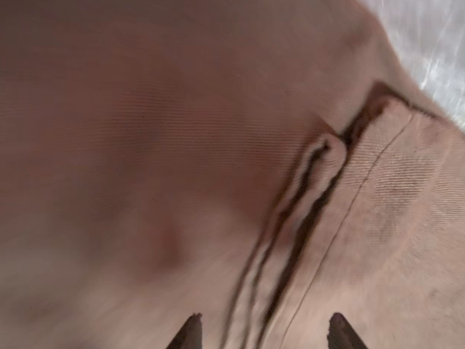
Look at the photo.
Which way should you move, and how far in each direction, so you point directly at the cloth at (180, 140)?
left by 37 millimetres, then up by 54 millimetres

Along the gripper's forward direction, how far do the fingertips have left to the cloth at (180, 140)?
48 millimetres

